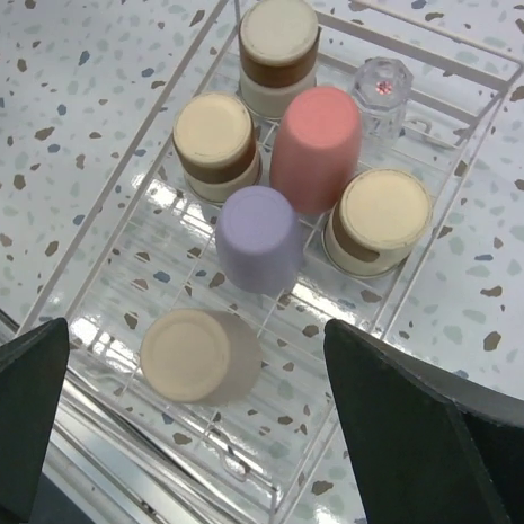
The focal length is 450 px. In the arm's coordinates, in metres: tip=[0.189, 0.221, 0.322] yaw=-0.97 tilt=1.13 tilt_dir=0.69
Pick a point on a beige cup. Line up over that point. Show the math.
Beige cup: at (202, 355)
Where the gripper would land: (238, 359)
Offset right in the picture ≈ -0.022 m
Offset up in the picture ≈ 0.002 m
Picture right, in the arm's axes = (cos(yaw), sin(yaw)) = (cos(-0.97), sin(-0.97)) = (0.565, -0.825)
Picture up, in the arm's axes = (-sin(yaw), cos(yaw)) = (0.825, 0.565)
Move = offset right · picture right + offset up · picture up = -0.022 · (0.565, -0.825) + 0.002 · (0.825, 0.565) = (-0.011, 0.019) m
New position = tip + move = (0.189, 0.221) + (-0.011, 0.019) = (0.178, 0.240) m
Length of the move = √((-0.011)² + 0.019²) = 0.022 m
Lined up before moving (within 0.02 m)? 0.022 ≥ 0.02, so no
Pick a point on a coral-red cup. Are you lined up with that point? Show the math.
Coral-red cup: at (317, 149)
Where the gripper would land: (238, 359)
Offset right in the picture ≈ 0.060 m
Offset up in the picture ≈ 0.149 m
Picture right, in the arm's axes = (cos(yaw), sin(yaw)) = (cos(-0.97), sin(-0.97)) = (0.565, -0.825)
Picture up, in the arm's axes = (-sin(yaw), cos(yaw)) = (0.825, 0.565)
Move = offset right · picture right + offset up · picture up = 0.060 · (0.565, -0.825) + 0.149 · (0.825, 0.565) = (0.157, 0.035) m
New position = tip + move = (0.189, 0.221) + (0.157, 0.035) = (0.346, 0.256) m
Length of the move = √(0.157² + 0.035²) = 0.161 m
Lined up (within 0.02 m)? 0.161 ≥ 0.02, so no
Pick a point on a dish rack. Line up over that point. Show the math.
Dish rack: at (239, 461)
Where the gripper would land: (238, 359)
Offset right in the picture ≈ -0.016 m
Offset up in the picture ≈ -0.089 m
Picture right, in the arm's axes = (cos(yaw), sin(yaw)) = (cos(-0.97), sin(-0.97)) = (0.565, -0.825)
Picture up, in the arm's axes = (-sin(yaw), cos(yaw)) = (0.825, 0.565)
Move = offset right · picture right + offset up · picture up = -0.016 · (0.565, -0.825) + (-0.089) · (0.825, 0.565) = (-0.082, -0.037) m
New position = tip + move = (0.189, 0.221) + (-0.082, -0.037) = (0.107, 0.184) m
Length of the move = √((-0.082)² + (-0.037)²) = 0.090 m
Lined up before moving (within 0.02 m)? 0.090 ≥ 0.02, so no
